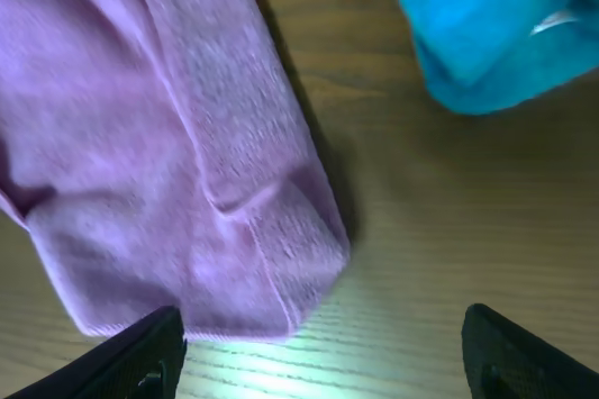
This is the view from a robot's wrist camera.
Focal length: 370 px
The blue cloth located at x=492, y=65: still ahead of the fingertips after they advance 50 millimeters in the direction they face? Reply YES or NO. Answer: YES
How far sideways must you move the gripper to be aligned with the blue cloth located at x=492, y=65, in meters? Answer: right: 0.080
